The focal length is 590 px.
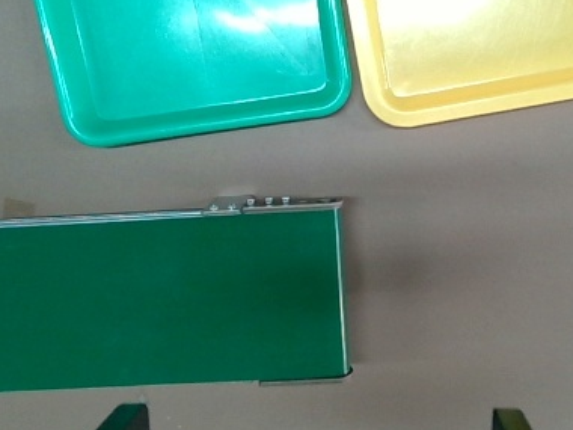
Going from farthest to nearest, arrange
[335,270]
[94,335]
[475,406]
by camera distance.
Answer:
[475,406], [94,335], [335,270]

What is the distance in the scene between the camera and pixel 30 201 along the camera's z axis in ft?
1.899

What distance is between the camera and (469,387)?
567 millimetres

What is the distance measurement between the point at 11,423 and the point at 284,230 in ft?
1.235

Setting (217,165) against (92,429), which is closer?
(217,165)

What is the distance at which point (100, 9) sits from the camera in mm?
529

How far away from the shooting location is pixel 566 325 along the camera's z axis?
540 millimetres

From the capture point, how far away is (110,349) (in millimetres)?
523

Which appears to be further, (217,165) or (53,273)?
(217,165)

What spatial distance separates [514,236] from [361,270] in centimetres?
14.9

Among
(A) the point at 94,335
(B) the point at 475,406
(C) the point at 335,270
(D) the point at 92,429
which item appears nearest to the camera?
(C) the point at 335,270

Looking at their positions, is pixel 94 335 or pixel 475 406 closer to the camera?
pixel 94 335

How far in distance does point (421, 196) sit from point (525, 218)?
10.0 cm

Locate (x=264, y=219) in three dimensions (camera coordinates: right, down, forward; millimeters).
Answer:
(-16, 4, 482)

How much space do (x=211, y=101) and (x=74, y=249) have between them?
17.1 centimetres

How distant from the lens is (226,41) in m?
0.521

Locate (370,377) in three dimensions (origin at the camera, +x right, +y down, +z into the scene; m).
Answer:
(0.084, 0.163, 0.578)

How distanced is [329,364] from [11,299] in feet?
0.899

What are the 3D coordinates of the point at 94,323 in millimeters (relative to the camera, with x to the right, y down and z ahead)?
(-161, 92, 520)

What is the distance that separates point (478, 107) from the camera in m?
0.484

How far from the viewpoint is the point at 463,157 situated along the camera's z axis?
0.517 m

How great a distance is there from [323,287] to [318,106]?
0.154 meters

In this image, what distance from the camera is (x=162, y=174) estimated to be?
0.557 meters
